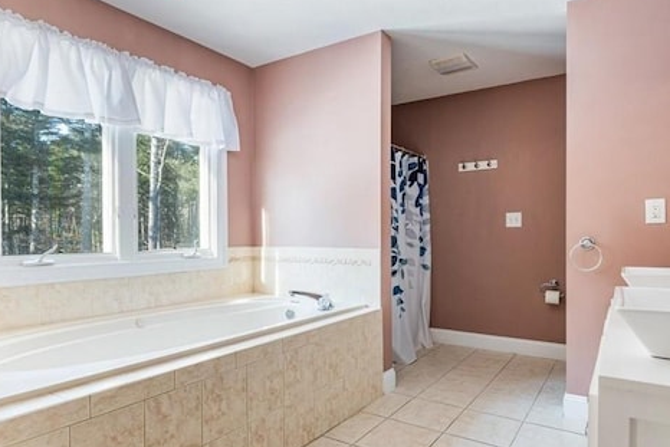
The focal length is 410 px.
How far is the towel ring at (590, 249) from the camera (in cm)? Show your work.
Edges: (567, 254), (603, 254)
True size ≈ 19.7 cm
Size in the image = 603 − 567 = 36 px
Depth = focal length × true size ÷ size in the image = 410 × 19.7 ÷ 36 = 224.4 cm
